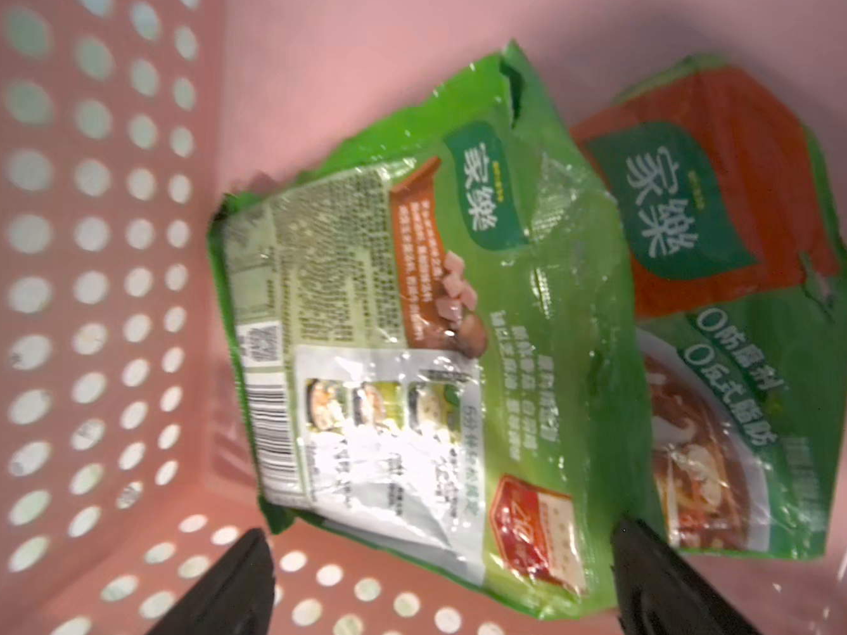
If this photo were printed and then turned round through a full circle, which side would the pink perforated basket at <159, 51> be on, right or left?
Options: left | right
left
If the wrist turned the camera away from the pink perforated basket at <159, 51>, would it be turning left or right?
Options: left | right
right
